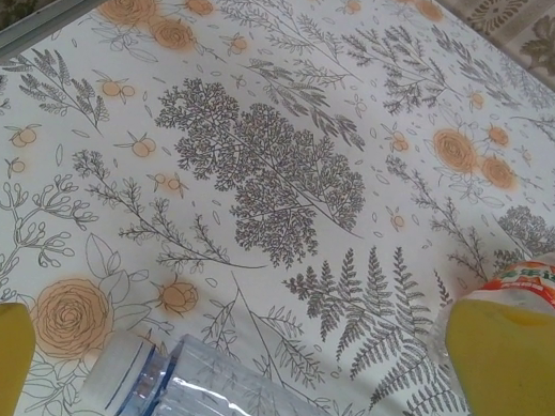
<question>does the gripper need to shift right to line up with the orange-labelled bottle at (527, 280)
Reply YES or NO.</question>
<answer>YES.</answer>
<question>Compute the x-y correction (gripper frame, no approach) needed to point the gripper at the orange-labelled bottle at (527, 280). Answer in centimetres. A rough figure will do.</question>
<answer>17 cm to the right, 9 cm down.</answer>
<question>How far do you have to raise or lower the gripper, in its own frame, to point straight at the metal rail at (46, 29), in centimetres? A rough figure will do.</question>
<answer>3 cm up.</answer>
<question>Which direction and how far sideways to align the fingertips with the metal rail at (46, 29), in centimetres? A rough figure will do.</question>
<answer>13 cm to the left.</answer>
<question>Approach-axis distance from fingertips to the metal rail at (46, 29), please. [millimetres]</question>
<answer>About 240 mm.</answer>
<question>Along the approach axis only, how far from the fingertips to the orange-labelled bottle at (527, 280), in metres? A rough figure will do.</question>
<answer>About 0.12 m.</answer>
